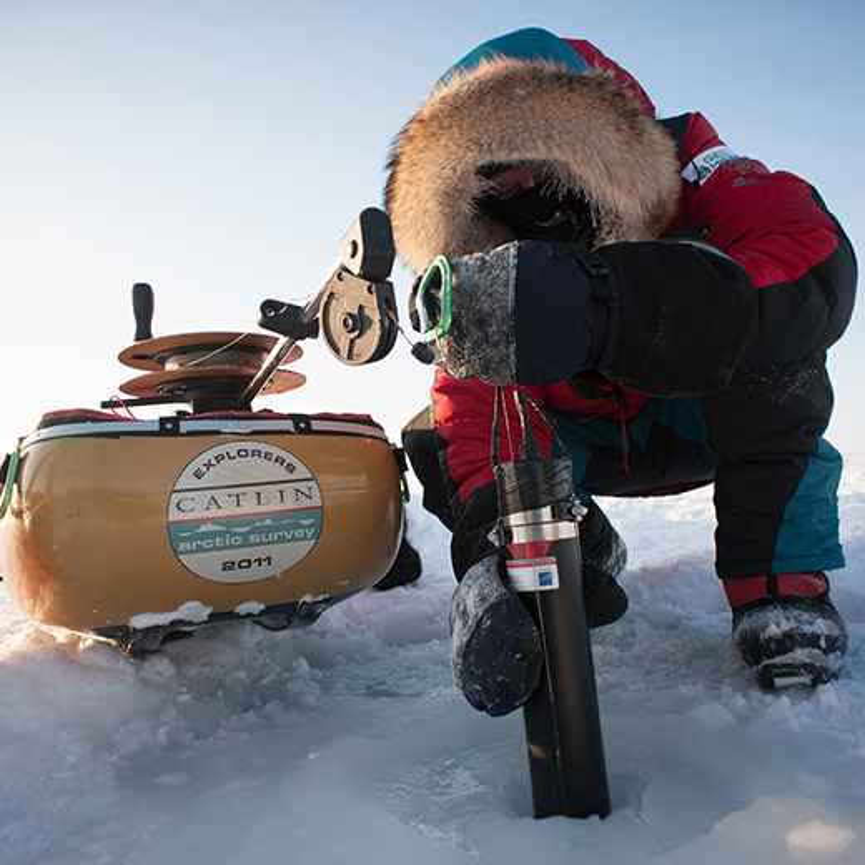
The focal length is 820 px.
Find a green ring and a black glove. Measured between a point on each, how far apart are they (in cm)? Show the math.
Green ring: pixel (444, 296), depth ≈ 93.6 cm
Black glove: pixel (528, 315), depth ≈ 94.2 cm
Difference across the image ≈ 9.8 cm
Depth difference = 94.2 - 93.6 = 0.6 cm
Distance = √(difference across the image² + depth difference²) = √(9.8² + 0.6²) = 9.8 cm
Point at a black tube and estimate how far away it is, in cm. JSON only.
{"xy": [559, 634], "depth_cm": 93.1}
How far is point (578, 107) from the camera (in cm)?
134.4
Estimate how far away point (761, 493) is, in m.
1.39
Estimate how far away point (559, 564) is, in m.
0.94
